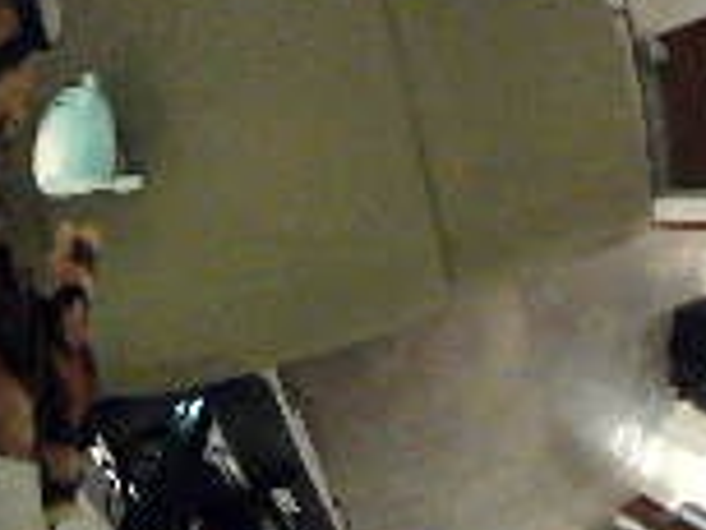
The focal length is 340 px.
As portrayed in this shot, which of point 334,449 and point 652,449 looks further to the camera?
point 652,449

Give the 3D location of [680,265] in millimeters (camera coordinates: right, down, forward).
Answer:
(1643, 96, 1328)

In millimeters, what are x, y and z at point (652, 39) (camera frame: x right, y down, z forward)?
(1443, -1016, 1054)

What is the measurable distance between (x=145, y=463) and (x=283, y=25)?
791mm

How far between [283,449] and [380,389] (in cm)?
46.5

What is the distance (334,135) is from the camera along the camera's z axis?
45.1 cm

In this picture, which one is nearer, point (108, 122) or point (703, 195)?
point (108, 122)

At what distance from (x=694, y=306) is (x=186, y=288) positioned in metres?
2.210

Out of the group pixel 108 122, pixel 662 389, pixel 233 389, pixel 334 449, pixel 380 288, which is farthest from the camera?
pixel 662 389

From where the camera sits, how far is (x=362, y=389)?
1.043 m

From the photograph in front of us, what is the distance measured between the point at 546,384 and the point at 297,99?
4.348 feet

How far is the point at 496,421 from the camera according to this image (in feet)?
3.893

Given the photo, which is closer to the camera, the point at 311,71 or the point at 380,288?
the point at 311,71

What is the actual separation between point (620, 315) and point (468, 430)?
0.817m

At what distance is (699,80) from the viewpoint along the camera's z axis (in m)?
0.938

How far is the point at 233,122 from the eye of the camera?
0.420 metres

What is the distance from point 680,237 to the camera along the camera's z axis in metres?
1.297

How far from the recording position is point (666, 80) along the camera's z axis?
1.087m

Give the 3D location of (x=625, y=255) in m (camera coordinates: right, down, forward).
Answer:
(1.131, 0.014, 1.214)

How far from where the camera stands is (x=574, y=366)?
1236 mm

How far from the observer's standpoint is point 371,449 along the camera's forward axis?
109.0 cm

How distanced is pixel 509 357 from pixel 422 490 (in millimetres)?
587

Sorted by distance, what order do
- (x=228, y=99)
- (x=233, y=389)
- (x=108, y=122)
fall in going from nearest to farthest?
(x=108, y=122)
(x=228, y=99)
(x=233, y=389)
